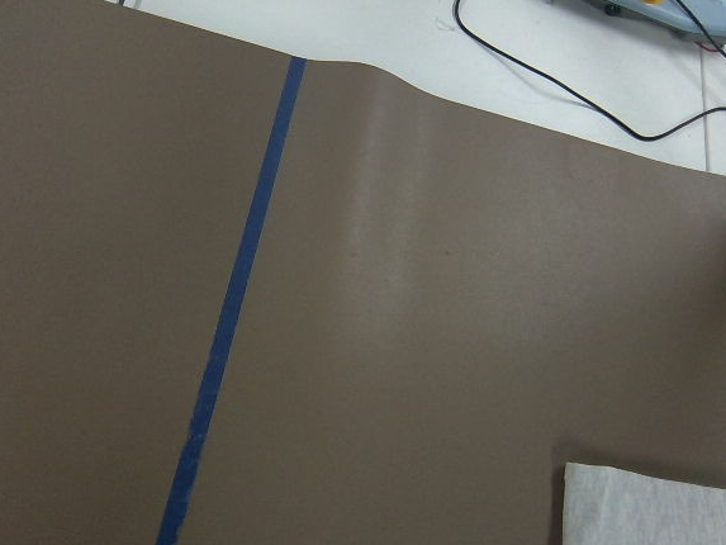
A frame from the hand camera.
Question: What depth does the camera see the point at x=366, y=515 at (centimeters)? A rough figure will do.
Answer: I'd say 31 centimeters.

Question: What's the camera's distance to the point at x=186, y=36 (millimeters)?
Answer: 393 millimeters.

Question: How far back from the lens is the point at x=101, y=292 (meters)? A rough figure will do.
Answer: Its depth is about 0.32 meters.

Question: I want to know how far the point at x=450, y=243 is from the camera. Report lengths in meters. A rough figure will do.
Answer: I'd estimate 0.38 meters.

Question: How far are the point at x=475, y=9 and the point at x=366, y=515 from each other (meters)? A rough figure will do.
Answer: It's about 0.50 meters.

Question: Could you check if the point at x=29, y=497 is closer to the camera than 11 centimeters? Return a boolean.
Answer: false

